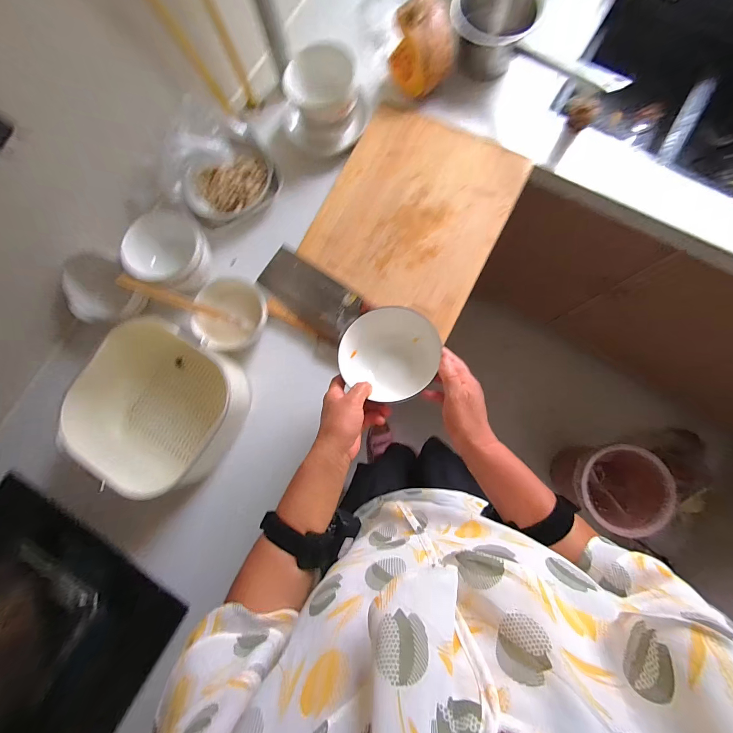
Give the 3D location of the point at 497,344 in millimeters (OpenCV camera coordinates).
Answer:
(888, -151, 2178)

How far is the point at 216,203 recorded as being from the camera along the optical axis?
2.119 ft

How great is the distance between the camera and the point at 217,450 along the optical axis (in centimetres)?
52.3

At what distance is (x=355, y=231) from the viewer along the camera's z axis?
624mm

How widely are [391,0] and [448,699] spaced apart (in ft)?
3.632

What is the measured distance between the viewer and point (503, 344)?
2149 millimetres

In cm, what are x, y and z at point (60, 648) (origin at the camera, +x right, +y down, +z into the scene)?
(-52.9, 48.9, 55.5)

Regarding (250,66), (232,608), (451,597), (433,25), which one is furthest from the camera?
(250,66)

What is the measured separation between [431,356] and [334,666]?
36.0 centimetres

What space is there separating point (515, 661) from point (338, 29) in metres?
1.027

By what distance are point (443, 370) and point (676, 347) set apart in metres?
1.665

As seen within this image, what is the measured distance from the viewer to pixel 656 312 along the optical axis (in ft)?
4.771

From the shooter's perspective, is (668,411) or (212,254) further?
(668,411)

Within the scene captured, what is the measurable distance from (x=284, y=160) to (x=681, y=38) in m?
0.893

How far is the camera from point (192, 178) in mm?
667

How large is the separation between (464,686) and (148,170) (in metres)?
0.900

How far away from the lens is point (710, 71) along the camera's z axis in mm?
686

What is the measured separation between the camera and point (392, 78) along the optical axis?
67.6 centimetres

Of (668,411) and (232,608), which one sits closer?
(232,608)

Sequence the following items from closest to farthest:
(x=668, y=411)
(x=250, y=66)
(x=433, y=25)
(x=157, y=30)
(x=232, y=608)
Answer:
(x=232, y=608)
(x=157, y=30)
(x=433, y=25)
(x=250, y=66)
(x=668, y=411)

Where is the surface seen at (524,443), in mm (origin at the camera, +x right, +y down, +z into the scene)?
(1112, 545, 2257)

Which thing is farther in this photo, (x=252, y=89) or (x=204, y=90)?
(x=252, y=89)

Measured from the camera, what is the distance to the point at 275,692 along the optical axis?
0.199 m
